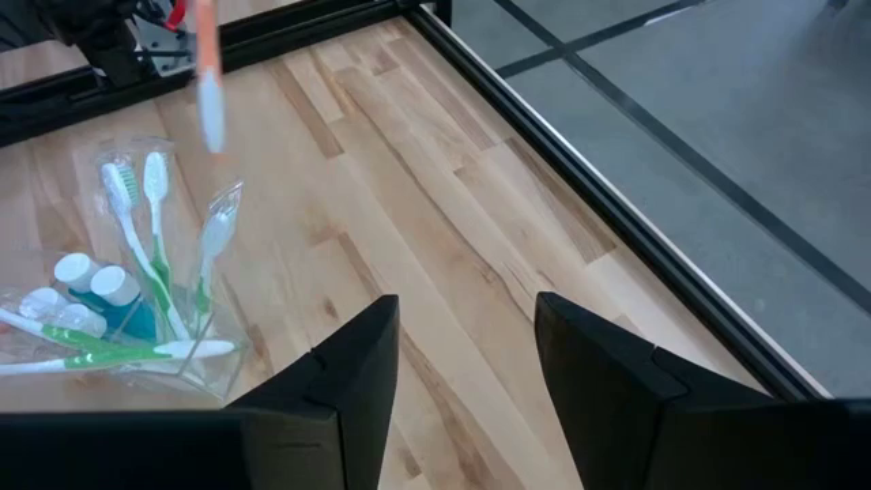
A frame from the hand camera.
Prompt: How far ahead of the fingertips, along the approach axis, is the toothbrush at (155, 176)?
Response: I'd say 18.2 cm.

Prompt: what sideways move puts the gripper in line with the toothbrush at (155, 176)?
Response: 18.7 cm to the left, approximately.

